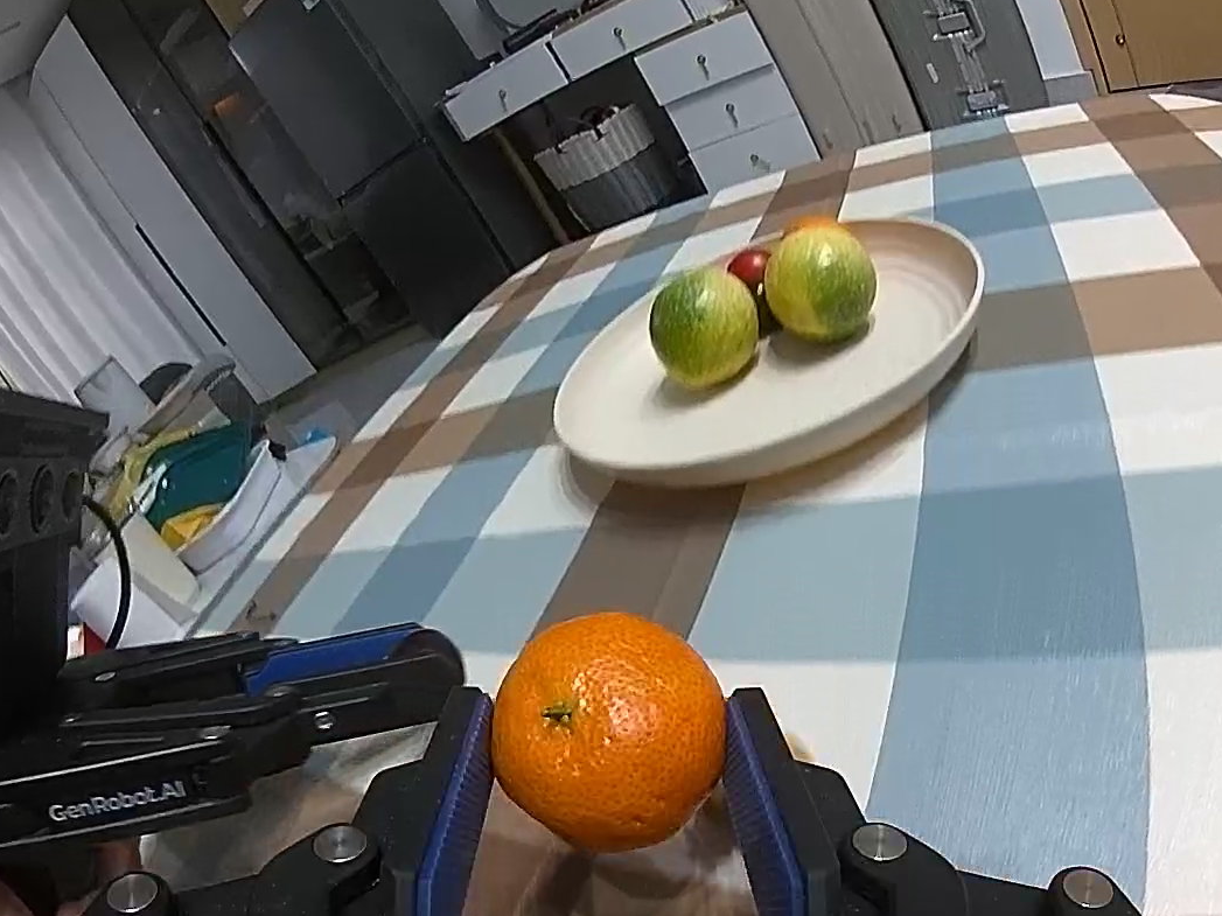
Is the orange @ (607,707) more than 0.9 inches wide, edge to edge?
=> yes
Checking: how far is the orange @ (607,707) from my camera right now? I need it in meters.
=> around 0.107 meters
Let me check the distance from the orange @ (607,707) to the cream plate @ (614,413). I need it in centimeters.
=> around 23.8 centimeters
